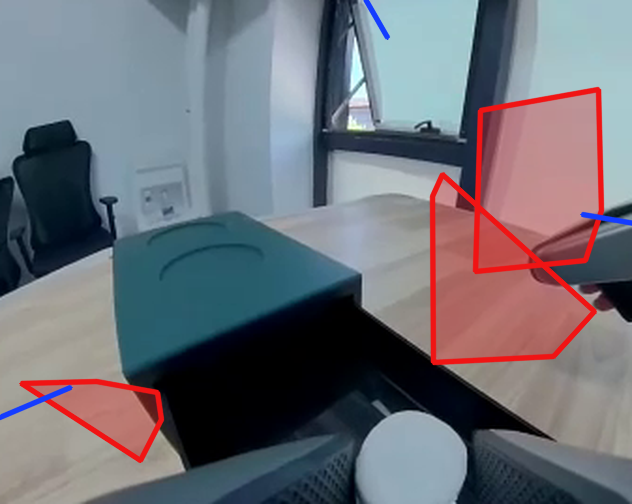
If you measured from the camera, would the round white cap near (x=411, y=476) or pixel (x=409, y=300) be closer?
the round white cap near (x=411, y=476)
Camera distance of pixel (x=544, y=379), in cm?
15.8 cm
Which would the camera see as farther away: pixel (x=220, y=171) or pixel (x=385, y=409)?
pixel (x=220, y=171)
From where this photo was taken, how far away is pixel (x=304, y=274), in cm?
20.5 cm
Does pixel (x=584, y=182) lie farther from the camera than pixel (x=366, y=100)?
nope
